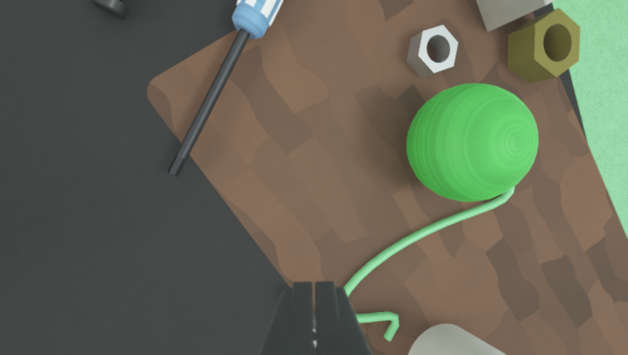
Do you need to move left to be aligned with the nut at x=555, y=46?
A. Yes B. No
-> B
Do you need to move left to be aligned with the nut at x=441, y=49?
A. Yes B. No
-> B
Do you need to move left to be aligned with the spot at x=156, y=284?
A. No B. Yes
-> B
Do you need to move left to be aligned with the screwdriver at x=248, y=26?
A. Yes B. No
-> A
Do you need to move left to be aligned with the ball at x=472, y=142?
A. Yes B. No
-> B
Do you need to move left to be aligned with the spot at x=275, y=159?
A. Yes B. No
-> A
